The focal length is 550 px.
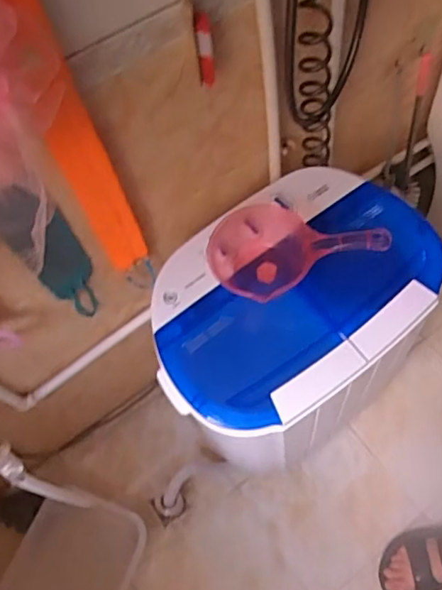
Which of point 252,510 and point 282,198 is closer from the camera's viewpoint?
point 282,198

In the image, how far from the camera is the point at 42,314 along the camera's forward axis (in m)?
0.928

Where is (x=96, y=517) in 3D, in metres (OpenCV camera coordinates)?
(-0.255, 0.457, 1.168)

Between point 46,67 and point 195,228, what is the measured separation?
50.5 centimetres

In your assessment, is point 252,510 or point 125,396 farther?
point 125,396

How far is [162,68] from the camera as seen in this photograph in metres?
0.685

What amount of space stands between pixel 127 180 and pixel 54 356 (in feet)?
1.275

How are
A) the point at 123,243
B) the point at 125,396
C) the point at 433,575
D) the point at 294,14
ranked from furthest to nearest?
the point at 125,396, the point at 433,575, the point at 123,243, the point at 294,14

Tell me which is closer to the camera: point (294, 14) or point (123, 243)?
point (294, 14)

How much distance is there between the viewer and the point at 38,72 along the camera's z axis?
48.4cm

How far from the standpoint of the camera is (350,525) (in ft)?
3.825

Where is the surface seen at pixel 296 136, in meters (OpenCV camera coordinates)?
(0.126, -0.265, 0.916)

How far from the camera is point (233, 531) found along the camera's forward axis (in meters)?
1.172

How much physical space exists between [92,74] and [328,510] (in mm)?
966

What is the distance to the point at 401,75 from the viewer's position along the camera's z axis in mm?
997

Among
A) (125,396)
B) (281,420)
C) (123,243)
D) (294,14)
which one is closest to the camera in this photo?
(294,14)

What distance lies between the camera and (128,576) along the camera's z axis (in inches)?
45.55

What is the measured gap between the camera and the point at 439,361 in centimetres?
126.5

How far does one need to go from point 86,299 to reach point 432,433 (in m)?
0.792

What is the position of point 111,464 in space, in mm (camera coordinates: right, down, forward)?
(-249, 386, 1293)

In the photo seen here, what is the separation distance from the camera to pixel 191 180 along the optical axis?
34.87 inches

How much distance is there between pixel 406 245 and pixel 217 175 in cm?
32.8

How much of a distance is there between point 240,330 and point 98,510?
0.588 m
